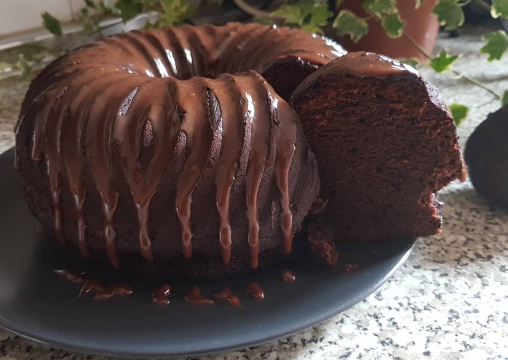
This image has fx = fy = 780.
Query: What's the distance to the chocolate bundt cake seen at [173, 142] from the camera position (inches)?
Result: 16.5 inches.
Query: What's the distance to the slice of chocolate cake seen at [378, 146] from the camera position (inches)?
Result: 18.3 inches.
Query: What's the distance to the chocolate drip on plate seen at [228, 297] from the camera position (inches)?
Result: 17.0 inches.
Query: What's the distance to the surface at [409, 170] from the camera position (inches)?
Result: 18.6 inches.
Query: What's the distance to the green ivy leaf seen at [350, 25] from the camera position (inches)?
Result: 25.0 inches.
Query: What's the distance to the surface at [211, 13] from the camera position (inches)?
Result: 34.3 inches.
